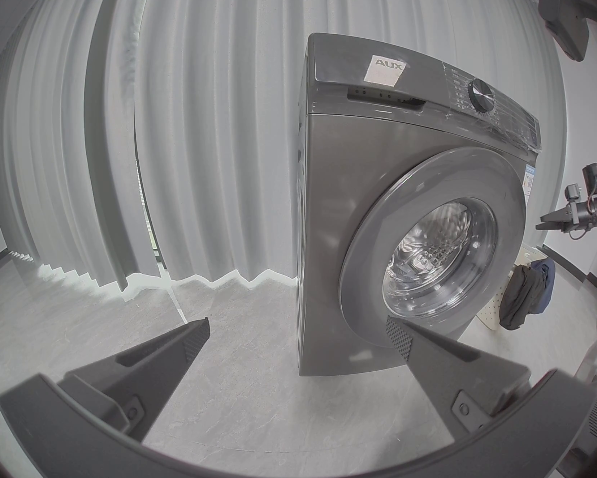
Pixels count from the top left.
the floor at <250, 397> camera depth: 48.2 centimetres
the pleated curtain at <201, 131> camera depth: 63.5 centimetres
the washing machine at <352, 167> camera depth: 25.4 centimetres
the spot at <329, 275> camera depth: 34.1 centimetres
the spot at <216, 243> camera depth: 87.3 centimetres
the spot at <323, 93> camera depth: 20.4 centimetres
